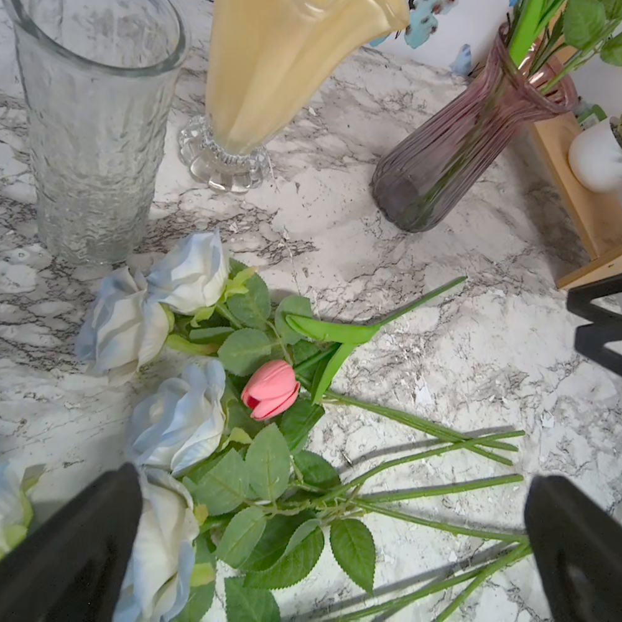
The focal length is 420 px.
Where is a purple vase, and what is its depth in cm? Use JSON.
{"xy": [459, 153], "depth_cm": 41.3}
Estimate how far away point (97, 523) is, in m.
0.083
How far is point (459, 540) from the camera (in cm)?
38.6
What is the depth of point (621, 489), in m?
0.519
